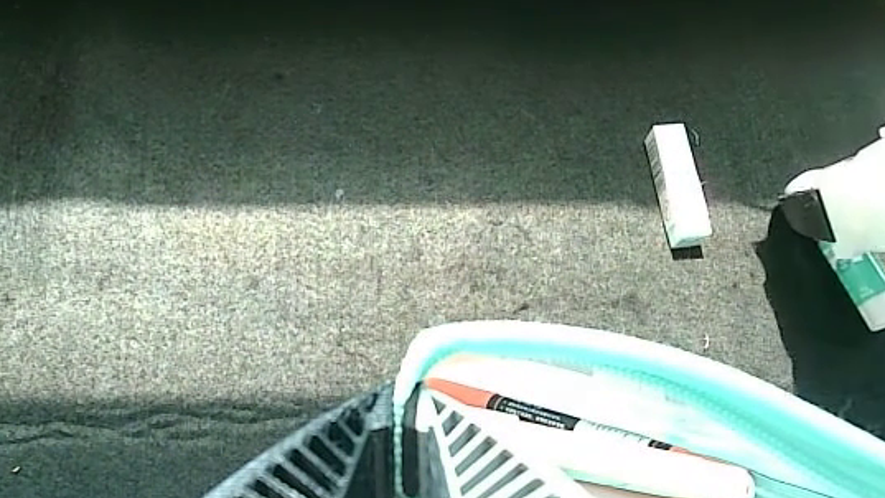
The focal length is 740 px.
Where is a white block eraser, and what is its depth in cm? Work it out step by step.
Pixel: (678, 187)
Edges: (662, 123), (692, 245)
Span in pixels = √((692 - 662)² + (245 - 123)²) = 126 px
Physical span ≈ 6.0 cm
Depth = focal length × physical span / span in pixels = 740 × 6.0 / 126 = 35.2 cm
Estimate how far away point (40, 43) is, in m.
0.354
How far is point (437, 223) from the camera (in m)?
0.339
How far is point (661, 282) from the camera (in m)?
0.336
